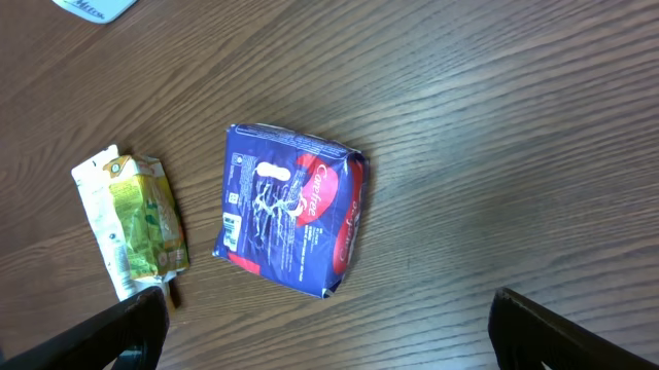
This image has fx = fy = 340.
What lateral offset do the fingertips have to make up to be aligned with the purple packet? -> 0.027 metres to the left
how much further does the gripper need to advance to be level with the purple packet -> about 0.170 metres
